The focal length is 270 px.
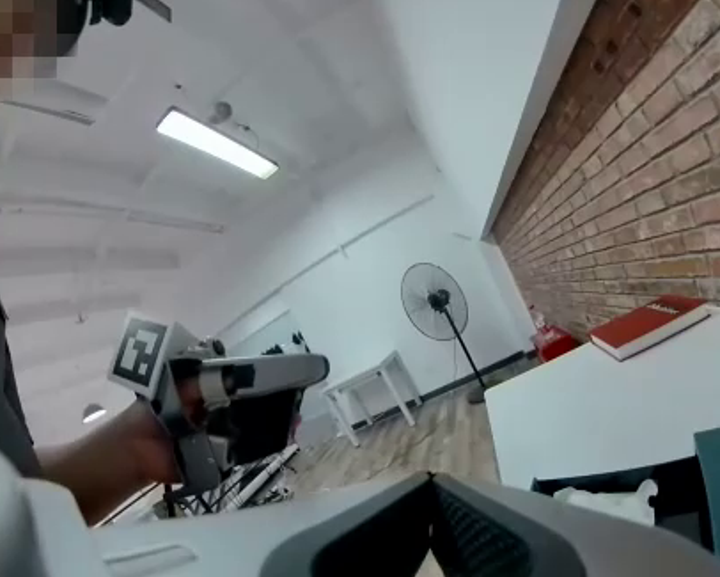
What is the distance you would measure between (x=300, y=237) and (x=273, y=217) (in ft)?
1.672

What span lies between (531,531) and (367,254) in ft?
10.444

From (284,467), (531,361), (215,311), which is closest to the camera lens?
(531,361)

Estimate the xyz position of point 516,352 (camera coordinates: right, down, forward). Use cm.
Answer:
(172.3, 67.3, 255.3)

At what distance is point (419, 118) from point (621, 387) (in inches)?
109.17

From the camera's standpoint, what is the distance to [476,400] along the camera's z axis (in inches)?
86.32

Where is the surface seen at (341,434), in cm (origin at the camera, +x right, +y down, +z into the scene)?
(-34.0, 198.8, 343.5)

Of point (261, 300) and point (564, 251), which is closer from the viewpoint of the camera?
point (564, 251)

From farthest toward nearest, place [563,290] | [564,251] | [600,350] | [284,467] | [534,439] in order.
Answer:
1. [284,467]
2. [563,290]
3. [564,251]
4. [600,350]
5. [534,439]

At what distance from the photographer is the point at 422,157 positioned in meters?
2.960

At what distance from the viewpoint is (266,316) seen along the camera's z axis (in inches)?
149.24

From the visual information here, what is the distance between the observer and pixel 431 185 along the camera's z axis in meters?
2.921

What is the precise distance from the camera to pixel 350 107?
2.656 m

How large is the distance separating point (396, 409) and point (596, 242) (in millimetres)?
2923

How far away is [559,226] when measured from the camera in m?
1.007

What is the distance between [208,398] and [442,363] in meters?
2.962

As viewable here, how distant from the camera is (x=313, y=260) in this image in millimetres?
3459

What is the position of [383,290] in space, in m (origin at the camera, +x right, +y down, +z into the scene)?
(0.270, 0.016, 3.117)

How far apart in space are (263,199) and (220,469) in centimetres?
397.3

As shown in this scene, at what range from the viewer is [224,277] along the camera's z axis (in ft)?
13.242

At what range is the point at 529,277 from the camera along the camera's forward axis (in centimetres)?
187.5

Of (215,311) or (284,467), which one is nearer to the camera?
(284,467)

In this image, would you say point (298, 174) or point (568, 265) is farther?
point (298, 174)
